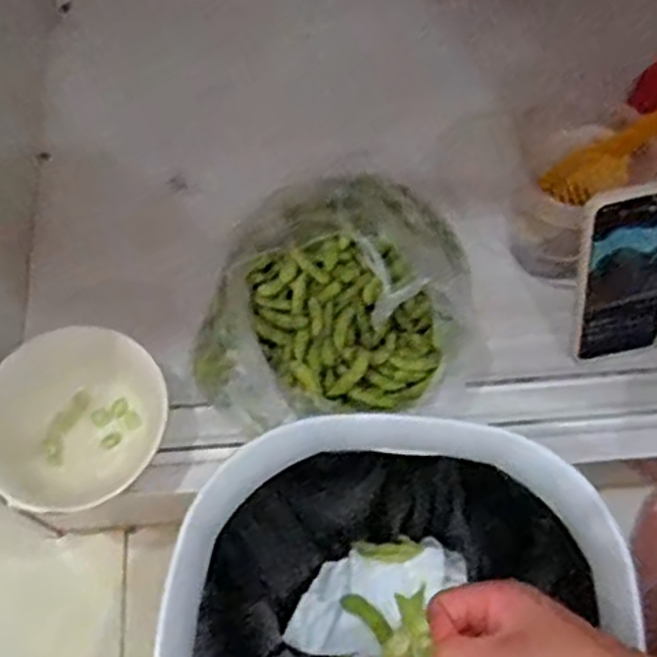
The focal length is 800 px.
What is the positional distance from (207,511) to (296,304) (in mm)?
246

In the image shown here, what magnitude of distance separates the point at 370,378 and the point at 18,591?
403mm

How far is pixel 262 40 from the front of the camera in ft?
2.723

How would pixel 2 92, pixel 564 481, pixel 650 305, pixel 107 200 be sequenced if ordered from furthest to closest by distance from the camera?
pixel 107 200
pixel 2 92
pixel 650 305
pixel 564 481

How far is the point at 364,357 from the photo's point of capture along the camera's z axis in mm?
668

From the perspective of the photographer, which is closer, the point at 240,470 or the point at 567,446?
the point at 240,470

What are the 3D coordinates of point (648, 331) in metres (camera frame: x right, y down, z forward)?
(0.271, 0.003, 0.677)

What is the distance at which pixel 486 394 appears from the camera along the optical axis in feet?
2.263

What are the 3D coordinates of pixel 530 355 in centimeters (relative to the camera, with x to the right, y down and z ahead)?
(18.2, 2.4, 72.0)

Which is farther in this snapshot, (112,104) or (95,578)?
(112,104)

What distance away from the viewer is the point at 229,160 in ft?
2.816

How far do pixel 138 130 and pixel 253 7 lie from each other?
0.176 metres

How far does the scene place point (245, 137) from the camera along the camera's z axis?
852 mm

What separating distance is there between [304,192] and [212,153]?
16.3 centimetres

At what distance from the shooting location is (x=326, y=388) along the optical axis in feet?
2.192

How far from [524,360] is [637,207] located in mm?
181

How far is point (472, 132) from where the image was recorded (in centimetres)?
75.0

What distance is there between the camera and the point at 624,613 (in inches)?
17.65

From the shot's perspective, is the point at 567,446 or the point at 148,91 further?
the point at 148,91

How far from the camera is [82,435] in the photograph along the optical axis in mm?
676

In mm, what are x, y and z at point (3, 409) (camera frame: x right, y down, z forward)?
(-257, 65, 634)

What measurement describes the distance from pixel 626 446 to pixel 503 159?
0.918ft

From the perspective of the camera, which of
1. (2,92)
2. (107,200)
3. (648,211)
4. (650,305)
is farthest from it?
(107,200)
